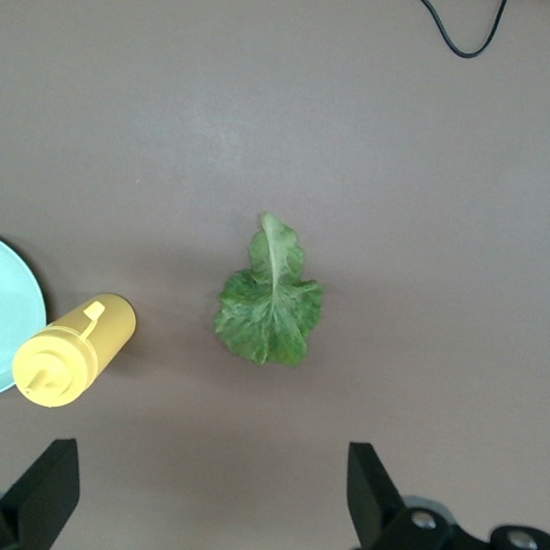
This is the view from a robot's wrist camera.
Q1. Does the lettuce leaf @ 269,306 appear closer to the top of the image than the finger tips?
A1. Yes.

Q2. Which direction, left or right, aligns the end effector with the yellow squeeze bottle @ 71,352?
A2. Left.

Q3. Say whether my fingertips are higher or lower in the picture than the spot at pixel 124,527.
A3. Higher.

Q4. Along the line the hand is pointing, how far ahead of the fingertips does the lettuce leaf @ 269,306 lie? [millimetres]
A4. 348 mm.

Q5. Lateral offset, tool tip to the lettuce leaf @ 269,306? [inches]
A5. Right by 1.5 in.

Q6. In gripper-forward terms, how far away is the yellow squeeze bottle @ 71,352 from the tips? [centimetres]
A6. 20.2 cm.

